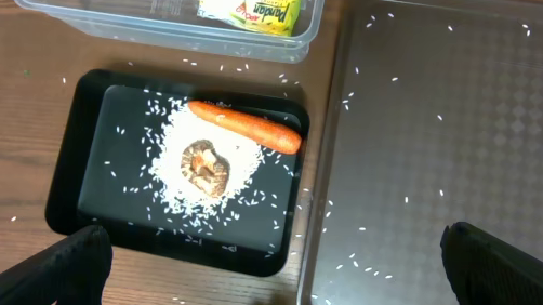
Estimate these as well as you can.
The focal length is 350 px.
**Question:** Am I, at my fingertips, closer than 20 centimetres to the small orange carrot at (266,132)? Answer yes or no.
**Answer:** No

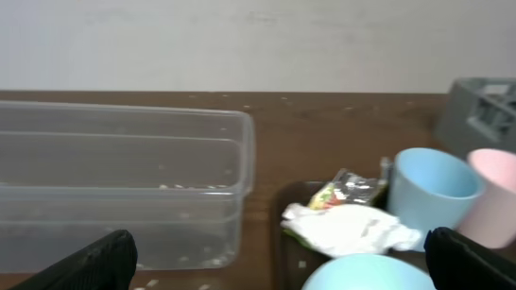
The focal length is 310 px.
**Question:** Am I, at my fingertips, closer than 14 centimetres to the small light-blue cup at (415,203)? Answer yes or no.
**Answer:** No

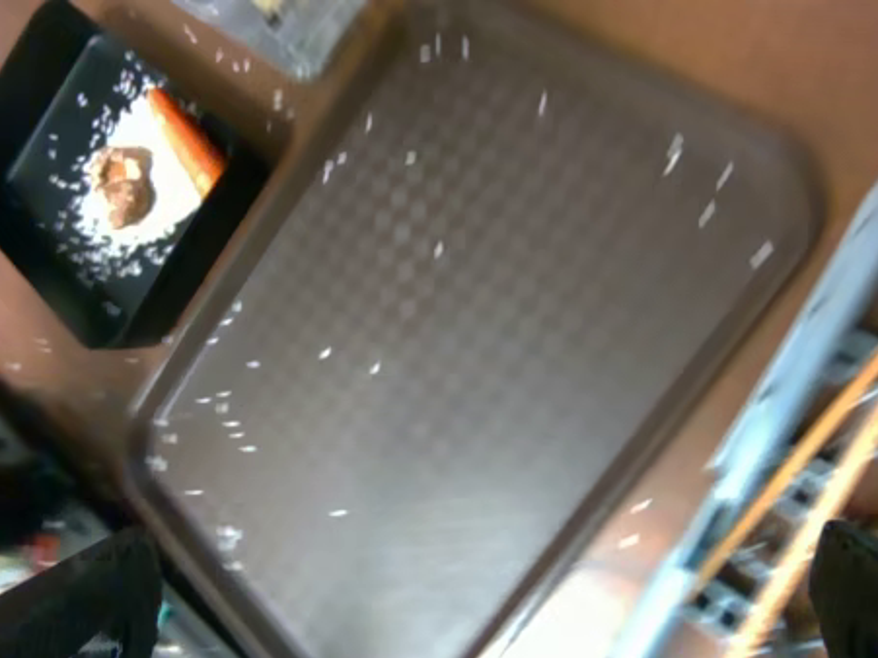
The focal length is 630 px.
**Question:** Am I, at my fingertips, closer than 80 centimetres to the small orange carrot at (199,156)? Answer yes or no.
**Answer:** Yes

